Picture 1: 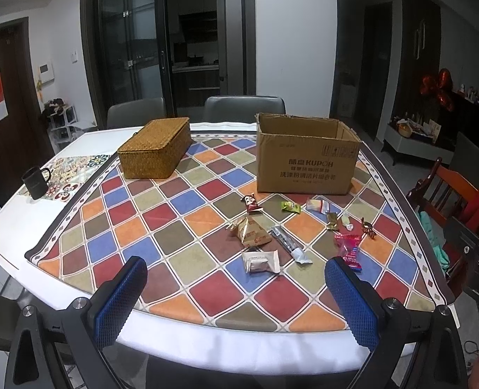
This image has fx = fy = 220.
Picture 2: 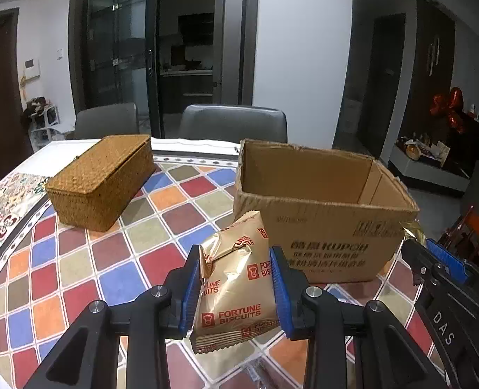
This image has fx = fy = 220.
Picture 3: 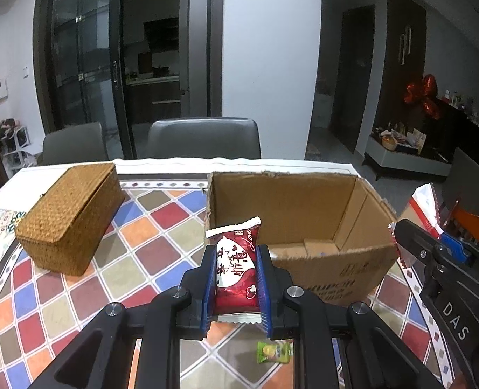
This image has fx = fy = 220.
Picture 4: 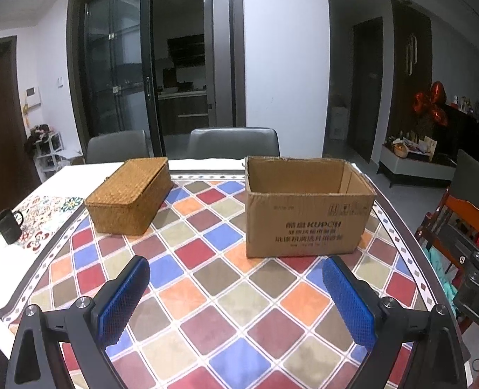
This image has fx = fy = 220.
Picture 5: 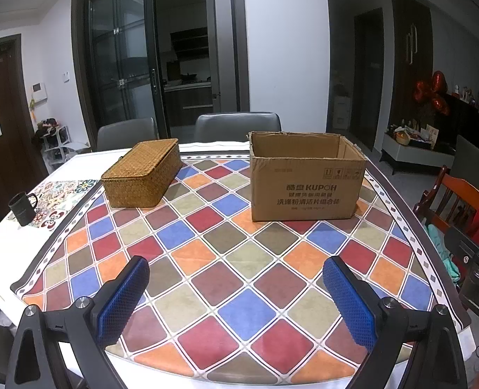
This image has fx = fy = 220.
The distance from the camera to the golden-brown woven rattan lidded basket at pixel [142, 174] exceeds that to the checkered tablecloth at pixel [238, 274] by 4.9 in.
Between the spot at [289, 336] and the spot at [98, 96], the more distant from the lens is the spot at [98, 96].
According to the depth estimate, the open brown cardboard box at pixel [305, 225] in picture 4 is 14.0 in from the camera.
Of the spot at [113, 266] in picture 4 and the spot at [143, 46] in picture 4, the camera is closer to the spot at [113, 266] in picture 4.
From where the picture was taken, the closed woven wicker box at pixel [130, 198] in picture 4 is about 16.9 in away.
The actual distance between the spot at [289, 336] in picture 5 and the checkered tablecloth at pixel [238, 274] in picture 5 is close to 5.5 in.
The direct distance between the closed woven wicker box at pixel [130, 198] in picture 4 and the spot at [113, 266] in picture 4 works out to 6.0 in.
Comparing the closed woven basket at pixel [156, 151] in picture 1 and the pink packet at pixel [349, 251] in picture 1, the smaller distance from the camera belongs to the pink packet.
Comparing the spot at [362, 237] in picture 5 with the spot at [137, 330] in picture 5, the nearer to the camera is the spot at [137, 330] in picture 5.
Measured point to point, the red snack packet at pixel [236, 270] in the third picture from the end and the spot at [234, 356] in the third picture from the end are 8.3 in apart.
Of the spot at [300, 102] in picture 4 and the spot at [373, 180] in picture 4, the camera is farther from the spot at [373, 180] in picture 4.
